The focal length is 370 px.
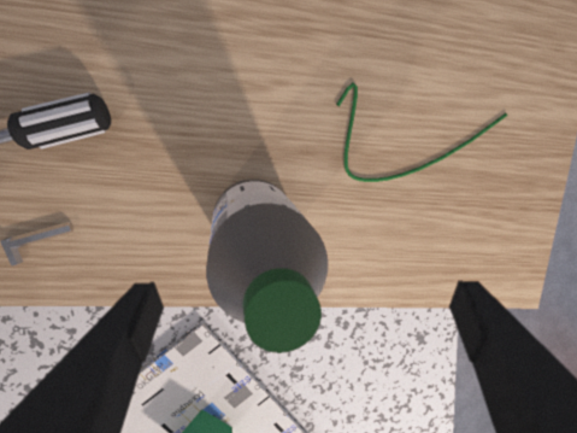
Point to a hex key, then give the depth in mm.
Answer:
[33, 238], 270 mm

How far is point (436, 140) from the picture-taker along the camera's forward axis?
31.1cm

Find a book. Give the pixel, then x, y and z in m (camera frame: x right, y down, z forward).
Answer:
(221,395), at (-0.057, 0.150, 0.324)

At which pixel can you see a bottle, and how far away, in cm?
[268, 252], 16.4 cm

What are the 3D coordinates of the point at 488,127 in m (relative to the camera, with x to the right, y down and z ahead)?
(0.173, -0.077, 0.312)

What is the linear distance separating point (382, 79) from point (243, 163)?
130mm

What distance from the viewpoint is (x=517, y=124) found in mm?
320

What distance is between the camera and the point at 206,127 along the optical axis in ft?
0.911

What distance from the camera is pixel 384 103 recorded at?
29.6cm

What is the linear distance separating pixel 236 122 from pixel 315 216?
0.098m

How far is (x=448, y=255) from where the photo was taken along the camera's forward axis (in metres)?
0.339

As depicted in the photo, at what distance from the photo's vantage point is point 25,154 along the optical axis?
0.861 ft

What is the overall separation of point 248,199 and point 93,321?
181 millimetres

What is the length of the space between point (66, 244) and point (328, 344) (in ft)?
0.754

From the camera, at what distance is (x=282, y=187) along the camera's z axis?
11.74 inches

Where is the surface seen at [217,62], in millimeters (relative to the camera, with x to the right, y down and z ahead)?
(-52, -113, 268)

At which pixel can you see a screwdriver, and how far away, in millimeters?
(36, 127), 237 millimeters

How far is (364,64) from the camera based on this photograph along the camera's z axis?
286 millimetres
